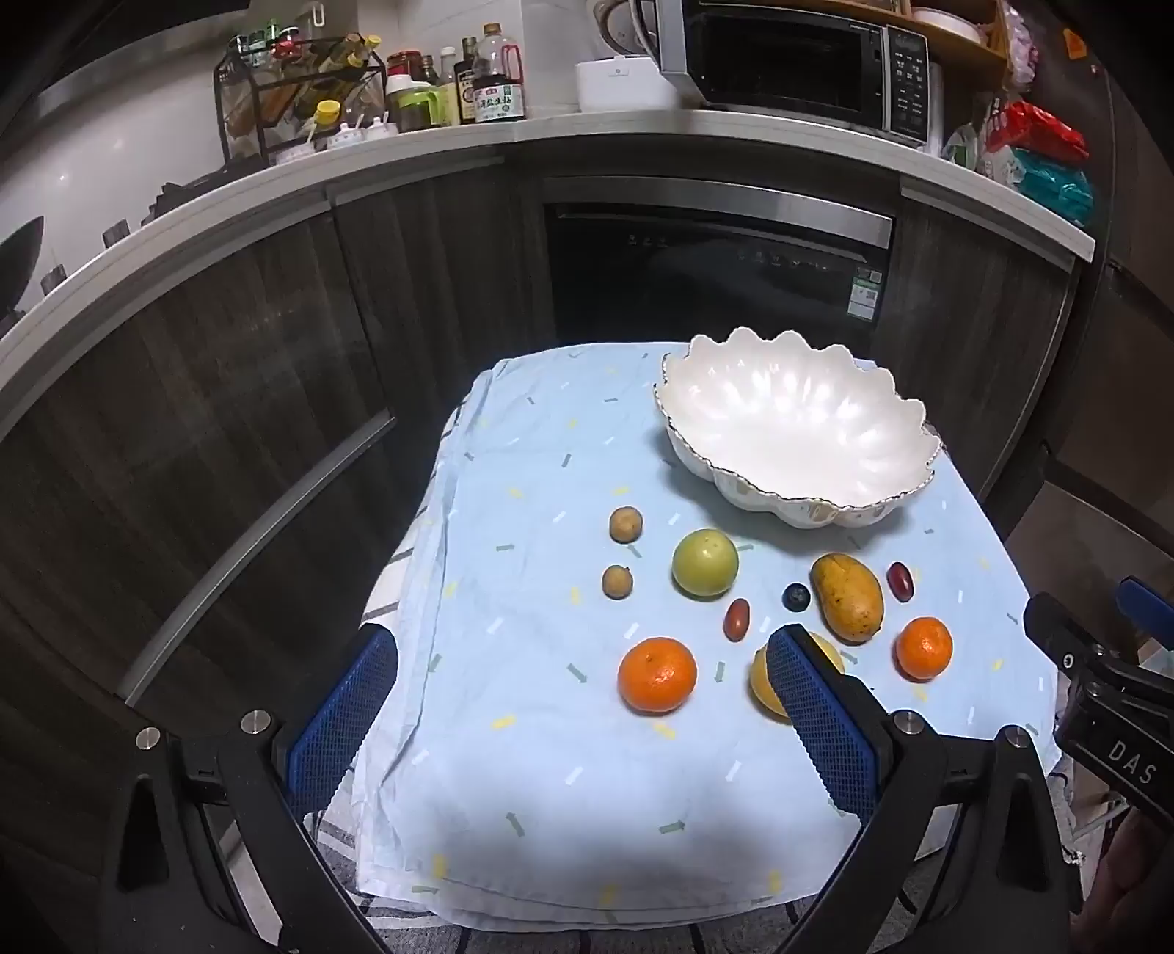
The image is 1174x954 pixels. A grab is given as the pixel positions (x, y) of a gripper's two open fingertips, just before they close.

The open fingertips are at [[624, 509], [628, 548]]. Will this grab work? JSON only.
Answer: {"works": true}

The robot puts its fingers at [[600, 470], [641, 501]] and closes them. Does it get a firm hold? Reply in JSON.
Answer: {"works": false, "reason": "misses"}

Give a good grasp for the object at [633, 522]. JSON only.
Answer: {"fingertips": [[605, 509], [649, 547]]}

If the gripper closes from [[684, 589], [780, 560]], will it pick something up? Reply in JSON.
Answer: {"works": false, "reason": "blocked"}

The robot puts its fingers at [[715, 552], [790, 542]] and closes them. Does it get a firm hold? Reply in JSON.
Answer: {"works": false, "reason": "finger_hits_object"}

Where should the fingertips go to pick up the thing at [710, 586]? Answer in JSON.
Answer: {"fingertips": [[660, 576], [744, 565]]}

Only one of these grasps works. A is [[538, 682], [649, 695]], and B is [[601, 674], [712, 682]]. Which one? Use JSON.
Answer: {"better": "B", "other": "finger_hits_object"}

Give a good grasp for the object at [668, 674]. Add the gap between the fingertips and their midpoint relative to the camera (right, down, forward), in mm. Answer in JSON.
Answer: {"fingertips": [[603, 671], [710, 693]], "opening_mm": 67, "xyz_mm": [46, 111, 257]}

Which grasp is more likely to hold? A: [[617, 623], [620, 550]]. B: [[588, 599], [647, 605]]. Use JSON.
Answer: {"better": "A", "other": "slips"}

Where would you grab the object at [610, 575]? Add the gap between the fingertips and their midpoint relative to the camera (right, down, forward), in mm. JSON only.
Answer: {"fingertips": [[588, 585], [646, 585]], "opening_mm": 41, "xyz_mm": [26, 60, 316]}

